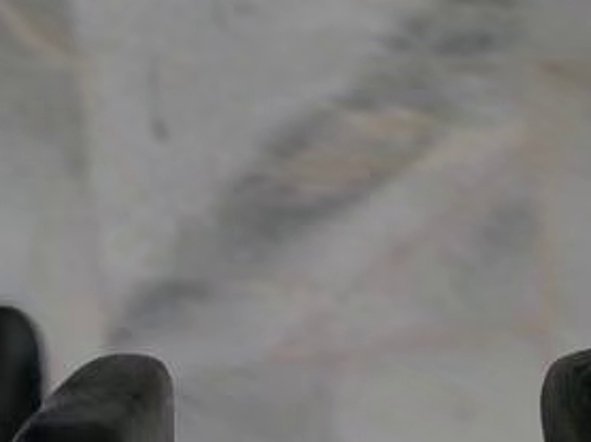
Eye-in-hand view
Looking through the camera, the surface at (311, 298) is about 0.646 metres away.
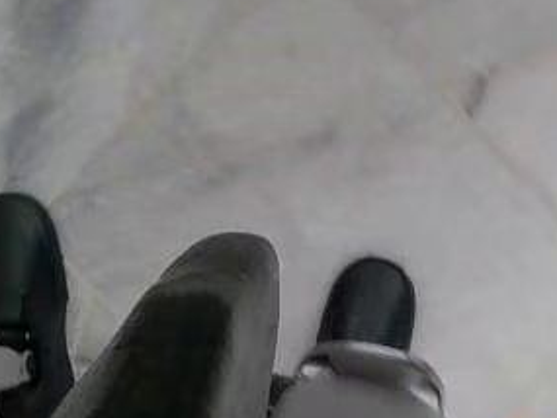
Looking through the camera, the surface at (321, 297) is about 0.626 metres away.
